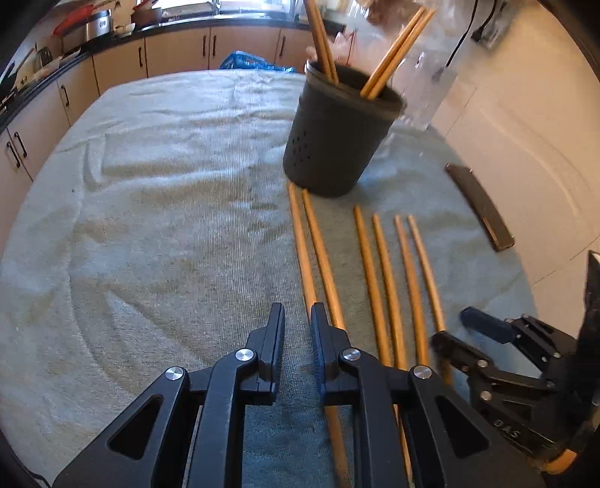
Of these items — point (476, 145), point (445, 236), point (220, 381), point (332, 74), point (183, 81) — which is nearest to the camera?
point (220, 381)

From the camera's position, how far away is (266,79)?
0.33 meters

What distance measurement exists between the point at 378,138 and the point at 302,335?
0.490 ft

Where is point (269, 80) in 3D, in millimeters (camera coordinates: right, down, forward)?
(-51, -303, 328)

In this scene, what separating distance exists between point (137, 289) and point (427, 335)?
0.712ft

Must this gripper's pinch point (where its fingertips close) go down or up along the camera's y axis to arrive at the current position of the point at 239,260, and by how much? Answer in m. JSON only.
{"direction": "up", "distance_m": 0.028}

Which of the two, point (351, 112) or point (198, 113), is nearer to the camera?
point (351, 112)

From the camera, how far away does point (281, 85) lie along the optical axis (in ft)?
1.05

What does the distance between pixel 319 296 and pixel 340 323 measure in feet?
0.08

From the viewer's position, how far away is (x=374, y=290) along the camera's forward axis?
6.27 inches

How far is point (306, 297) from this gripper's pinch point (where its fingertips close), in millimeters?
20

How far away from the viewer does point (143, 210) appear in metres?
0.15

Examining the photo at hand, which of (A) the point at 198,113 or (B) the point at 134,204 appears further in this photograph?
(A) the point at 198,113

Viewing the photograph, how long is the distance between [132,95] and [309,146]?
0.35m

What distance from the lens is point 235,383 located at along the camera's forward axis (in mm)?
61

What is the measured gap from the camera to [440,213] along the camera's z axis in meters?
0.24

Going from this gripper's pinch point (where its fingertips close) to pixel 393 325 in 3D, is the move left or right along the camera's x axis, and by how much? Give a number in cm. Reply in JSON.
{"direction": "right", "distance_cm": 6.8}

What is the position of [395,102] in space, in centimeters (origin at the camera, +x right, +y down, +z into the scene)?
(7.9, -12.0, 14.7)

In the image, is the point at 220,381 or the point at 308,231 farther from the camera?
the point at 308,231

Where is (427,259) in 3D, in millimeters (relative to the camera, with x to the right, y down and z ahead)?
(122, 9, 193)

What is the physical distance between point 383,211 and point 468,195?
19.3 centimetres

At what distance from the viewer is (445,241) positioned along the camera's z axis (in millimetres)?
213

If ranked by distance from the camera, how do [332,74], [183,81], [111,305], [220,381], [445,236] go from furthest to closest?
[183,81], [445,236], [332,74], [111,305], [220,381]

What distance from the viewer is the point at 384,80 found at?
0.474ft

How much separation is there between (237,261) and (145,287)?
0.222 ft

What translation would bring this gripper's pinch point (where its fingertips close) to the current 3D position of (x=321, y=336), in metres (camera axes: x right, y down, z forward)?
(0.010, 0.001, -0.041)

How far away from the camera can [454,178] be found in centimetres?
29.0
